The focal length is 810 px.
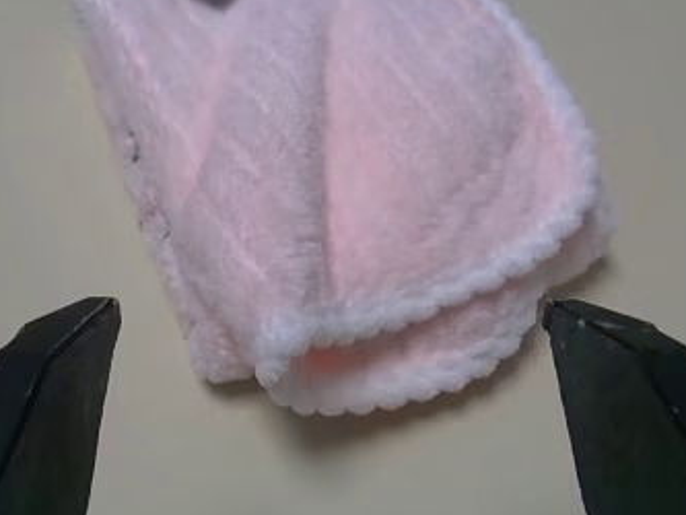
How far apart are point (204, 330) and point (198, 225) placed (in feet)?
0.096

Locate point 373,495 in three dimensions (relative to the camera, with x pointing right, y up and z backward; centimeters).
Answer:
(0.7, -5.7, -19.4)

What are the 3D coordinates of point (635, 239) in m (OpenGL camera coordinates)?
(0.090, 0.005, -0.263)

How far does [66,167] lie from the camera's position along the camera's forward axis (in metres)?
0.241

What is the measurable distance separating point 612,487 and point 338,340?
107 mm

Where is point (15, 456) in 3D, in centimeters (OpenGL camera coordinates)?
(-3.4, -2.1, -8.1)

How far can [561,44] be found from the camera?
12.71 inches

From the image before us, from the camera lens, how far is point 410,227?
22.9 centimetres

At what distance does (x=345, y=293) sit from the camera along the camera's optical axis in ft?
0.701

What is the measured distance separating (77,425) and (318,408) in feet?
0.346

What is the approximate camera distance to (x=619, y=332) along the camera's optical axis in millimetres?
112

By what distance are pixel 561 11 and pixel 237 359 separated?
0.706ft

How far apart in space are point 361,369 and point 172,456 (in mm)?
53

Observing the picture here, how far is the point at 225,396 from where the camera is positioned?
0.202 metres

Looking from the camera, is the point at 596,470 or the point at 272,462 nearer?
the point at 596,470

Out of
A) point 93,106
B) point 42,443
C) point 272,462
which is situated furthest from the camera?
point 93,106

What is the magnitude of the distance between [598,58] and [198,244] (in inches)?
7.36

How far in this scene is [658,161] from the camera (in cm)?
28.9

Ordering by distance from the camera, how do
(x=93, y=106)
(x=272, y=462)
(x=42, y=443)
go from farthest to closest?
(x=93, y=106) > (x=272, y=462) > (x=42, y=443)

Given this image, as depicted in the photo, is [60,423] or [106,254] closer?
[60,423]

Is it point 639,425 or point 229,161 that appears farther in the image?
point 229,161

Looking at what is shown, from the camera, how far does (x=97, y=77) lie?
0.265 metres

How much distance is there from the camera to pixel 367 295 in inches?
8.52
